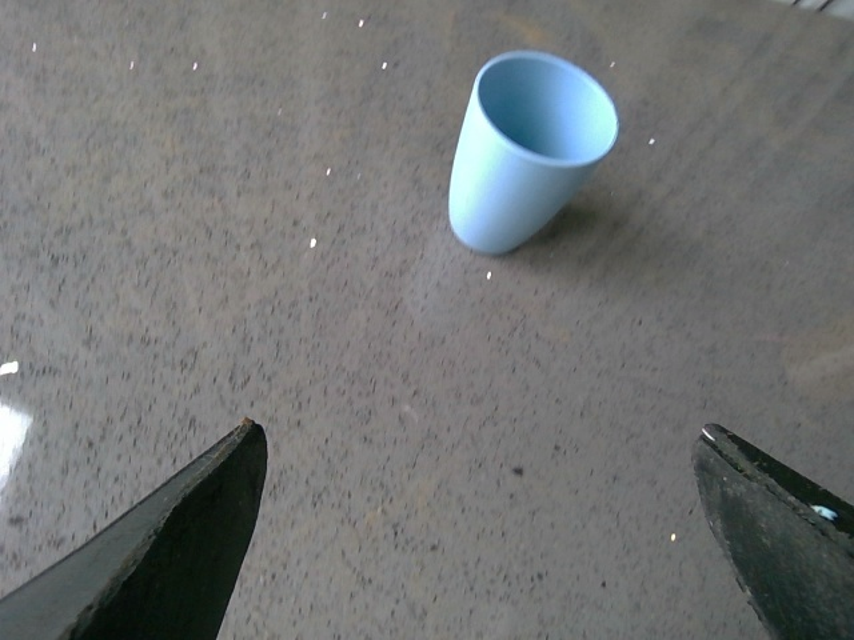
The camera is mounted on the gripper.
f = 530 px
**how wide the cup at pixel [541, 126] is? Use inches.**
around 2.7 inches

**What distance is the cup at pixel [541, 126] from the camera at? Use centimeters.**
around 31.4 centimeters

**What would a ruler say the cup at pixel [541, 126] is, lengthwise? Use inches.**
around 4.4 inches

